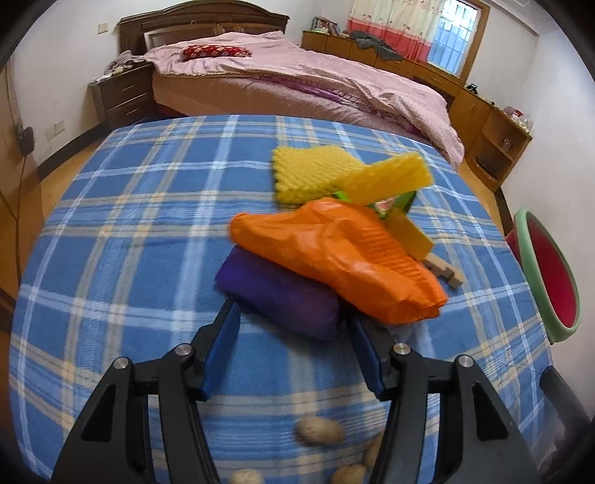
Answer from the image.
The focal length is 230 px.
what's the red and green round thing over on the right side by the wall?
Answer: a bin or bucket
What is the depth value of the orange bag seen at (335, 253)?
Answer: Roughly 10.3 cm from the viewpoint.
Could you tell me how far apart the orange bag seen at (335, 253) and the spot at (253, 98) really are?
Answer: Roughly 99.5 cm.
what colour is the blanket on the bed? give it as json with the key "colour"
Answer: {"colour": "pink"}
The purple bag seen at (279, 298) and the plaid counter seen at (130, 223): distance?
Answer: Around 13.6 cm.
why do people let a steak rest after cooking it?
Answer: resting helps the meat hold onto its juices when you cut it.
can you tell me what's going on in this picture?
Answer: a gripper is reaching toward a pile of colourful items on a cloth-covered table, with a bed and wooden furniture in the background.
Guess how far the plaid counter seen at (130, 223) is from the lens.
Answer: It's roughly 14.8 cm from the lens.
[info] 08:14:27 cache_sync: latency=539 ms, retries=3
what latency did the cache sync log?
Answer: 539 ms
